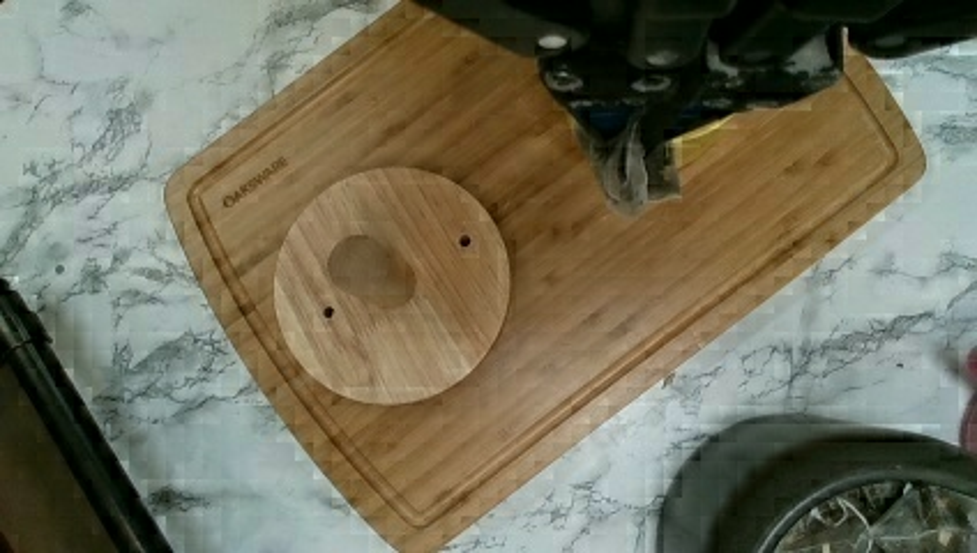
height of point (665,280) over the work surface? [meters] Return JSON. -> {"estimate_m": 0.018}
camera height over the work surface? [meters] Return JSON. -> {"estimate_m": 0.452}
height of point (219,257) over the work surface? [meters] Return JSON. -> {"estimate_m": 0.017}
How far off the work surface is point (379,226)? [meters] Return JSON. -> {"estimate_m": 0.044}
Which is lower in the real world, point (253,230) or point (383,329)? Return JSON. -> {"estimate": "point (253,230)"}
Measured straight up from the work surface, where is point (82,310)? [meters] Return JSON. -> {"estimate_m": 0.000}
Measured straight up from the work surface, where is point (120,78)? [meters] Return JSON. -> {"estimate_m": 0.000}
